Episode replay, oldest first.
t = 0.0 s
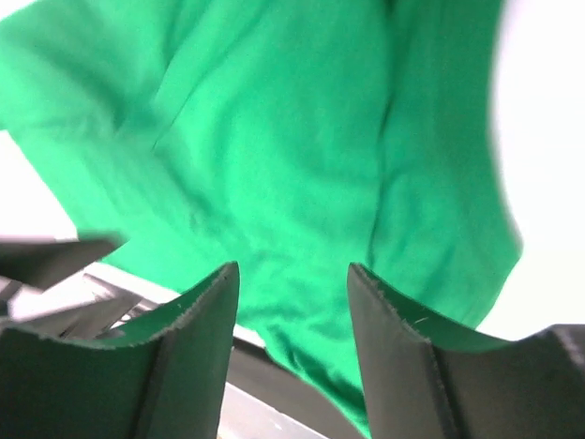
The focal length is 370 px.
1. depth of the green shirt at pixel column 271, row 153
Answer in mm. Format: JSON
{"answer_mm": 235}
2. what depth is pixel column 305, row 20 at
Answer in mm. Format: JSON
{"answer_mm": 172}
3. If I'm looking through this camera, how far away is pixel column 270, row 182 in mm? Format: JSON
{"answer_mm": 248}
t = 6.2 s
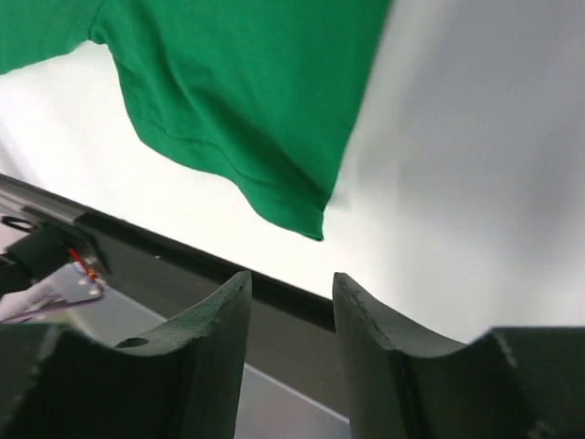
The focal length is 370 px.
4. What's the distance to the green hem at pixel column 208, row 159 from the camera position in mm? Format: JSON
{"answer_mm": 234}
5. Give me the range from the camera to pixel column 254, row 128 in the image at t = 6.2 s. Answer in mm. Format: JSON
{"answer_mm": 195}
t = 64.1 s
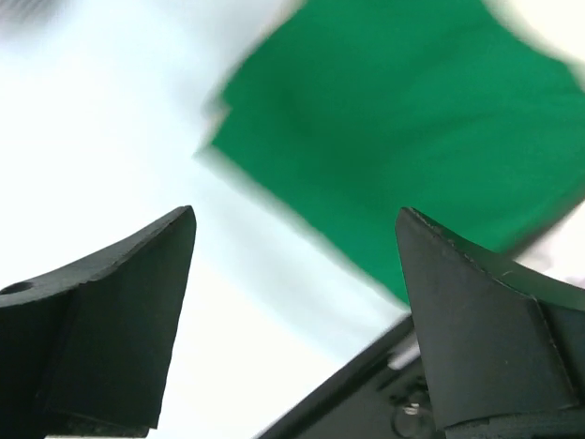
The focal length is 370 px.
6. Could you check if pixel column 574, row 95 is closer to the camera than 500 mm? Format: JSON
{"answer": true}
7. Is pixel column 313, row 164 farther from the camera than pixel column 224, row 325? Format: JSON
{"answer": false}
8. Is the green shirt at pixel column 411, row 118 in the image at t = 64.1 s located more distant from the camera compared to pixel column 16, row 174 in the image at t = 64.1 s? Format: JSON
{"answer": false}
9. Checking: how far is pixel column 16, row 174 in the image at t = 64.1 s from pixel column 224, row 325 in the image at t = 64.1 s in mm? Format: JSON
{"answer_mm": 275}
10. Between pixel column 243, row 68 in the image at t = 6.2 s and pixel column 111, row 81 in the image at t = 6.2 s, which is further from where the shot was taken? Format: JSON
{"answer": "pixel column 111, row 81 in the image at t = 6.2 s"}
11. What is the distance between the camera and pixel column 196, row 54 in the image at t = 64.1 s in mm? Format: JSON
{"answer_mm": 310}
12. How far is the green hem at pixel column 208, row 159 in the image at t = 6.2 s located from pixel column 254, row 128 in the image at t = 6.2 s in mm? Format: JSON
{"answer_mm": 53}
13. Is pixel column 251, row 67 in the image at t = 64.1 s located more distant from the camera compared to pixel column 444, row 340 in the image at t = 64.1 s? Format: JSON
{"answer": true}
